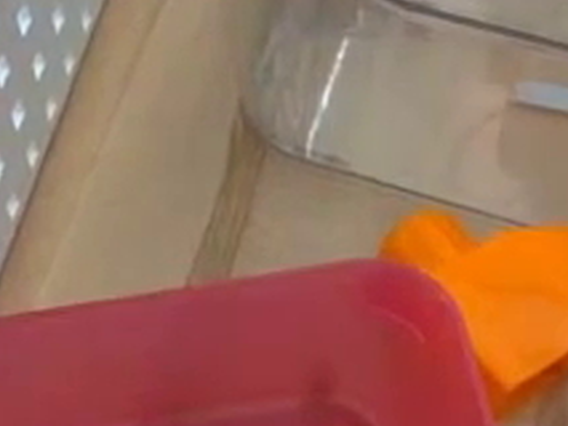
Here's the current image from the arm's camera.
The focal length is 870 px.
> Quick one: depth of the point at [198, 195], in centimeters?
28.7 cm
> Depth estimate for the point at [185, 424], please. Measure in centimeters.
24.3 cm
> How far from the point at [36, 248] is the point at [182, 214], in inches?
1.9 in
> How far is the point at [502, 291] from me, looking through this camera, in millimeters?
237 mm
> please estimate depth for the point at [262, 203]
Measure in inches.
11.3 in
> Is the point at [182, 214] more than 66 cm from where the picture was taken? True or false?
False
